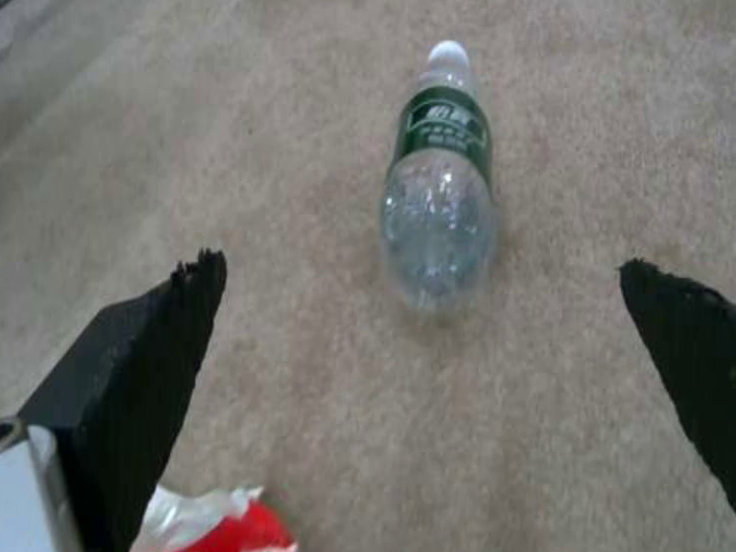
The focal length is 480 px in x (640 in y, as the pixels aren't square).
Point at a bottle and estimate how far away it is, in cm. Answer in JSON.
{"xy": [439, 192], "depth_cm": 21.4}
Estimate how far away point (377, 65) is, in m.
0.42
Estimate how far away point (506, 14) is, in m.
0.42
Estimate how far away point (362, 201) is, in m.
0.33
